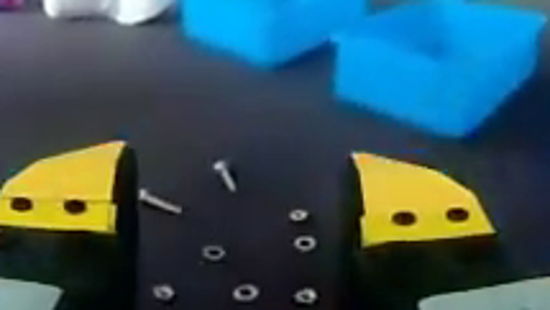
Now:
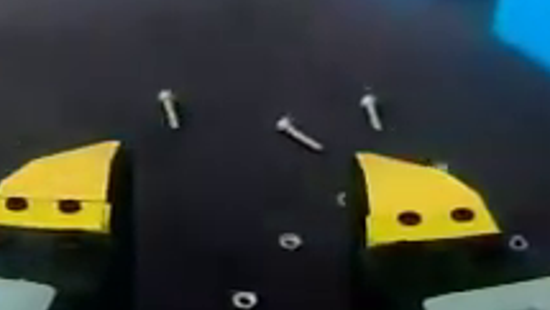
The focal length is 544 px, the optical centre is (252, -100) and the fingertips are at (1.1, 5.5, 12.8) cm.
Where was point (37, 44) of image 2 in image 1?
out of view
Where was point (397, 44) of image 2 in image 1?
[244, 117]
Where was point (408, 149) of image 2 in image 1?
[263, 204]
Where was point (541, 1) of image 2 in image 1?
[380, 58]
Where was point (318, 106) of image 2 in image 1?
[174, 175]
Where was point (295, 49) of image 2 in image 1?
[148, 129]
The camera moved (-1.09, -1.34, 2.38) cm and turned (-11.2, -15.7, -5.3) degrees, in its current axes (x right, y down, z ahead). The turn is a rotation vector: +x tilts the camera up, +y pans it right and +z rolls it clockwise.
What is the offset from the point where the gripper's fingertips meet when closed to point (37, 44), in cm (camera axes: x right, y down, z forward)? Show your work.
Same point in image 1: out of view, so can't triangulate
Depth ≈ 29.5 cm
Right of the camera ≈ -12.8 cm
Down from the camera ≈ 8.5 cm
From the fingertips = (right, down, depth) - fingertips = (-12.8, 8.5, 29.5) - (1.1, 5.5, 12.8) = (-13.9, 3.0, 16.7) cm
Would closing now pinch that exact spot? no
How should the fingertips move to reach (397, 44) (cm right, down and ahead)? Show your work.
Same point in image 1: (244, 117)
Lens distortion: too large to triangulate
Depth ≈ 33.2 cm
Right of the camera ≈ 9.3 cm
Down from the camera ≈ 9.3 cm
From the fingertips = (right, down, depth) - fingertips = (9.3, 9.3, 33.2) - (1.1, 5.5, 12.8) = (8.2, 3.8, 20.4) cm
Would closing now pinch that exact spot? no
